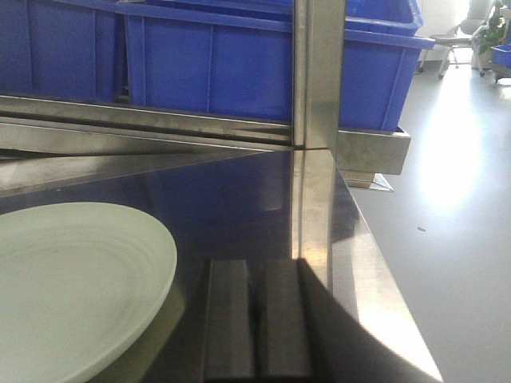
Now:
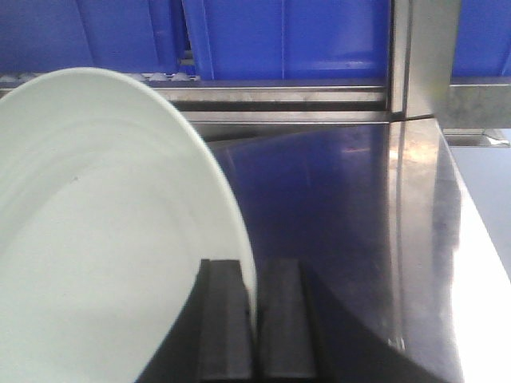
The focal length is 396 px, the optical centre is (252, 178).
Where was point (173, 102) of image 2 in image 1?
[104, 122]
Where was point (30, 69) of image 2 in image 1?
out of view
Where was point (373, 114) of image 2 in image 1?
[281, 147]
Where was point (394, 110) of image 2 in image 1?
[296, 143]
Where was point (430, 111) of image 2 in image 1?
[325, 145]
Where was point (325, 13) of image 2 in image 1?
[245, 62]
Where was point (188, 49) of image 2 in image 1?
[126, 84]
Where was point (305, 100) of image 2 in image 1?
[225, 131]
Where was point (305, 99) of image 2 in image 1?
[225, 130]
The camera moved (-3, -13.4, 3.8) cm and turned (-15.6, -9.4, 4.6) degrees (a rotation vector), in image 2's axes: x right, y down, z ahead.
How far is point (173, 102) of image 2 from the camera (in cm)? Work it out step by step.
Same point in image 1: (104, 122)
Lens distortion: small
Without the rotation = (104, 122) rotated by (15.6, 9.4, -4.6) degrees = (158, 21)
Disparity in y = 21 − 102 = -81 px
Pixels from centre = 21 − 178 = -157 px
Depth = (focal length × move down − pixels from centre × move ahead) ÷ disparity = (396 × (-13.4) − (-157) × 3.8) ÷ (-81) = (-5306.4 − (-596.6)) ÷ (-81) = -4709.8 ÷ (-81) = 58.1 cm
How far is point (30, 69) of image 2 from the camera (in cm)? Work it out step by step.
Same point in image 1: out of view, so can't triangulate
Depth ≈ 64.8 cm
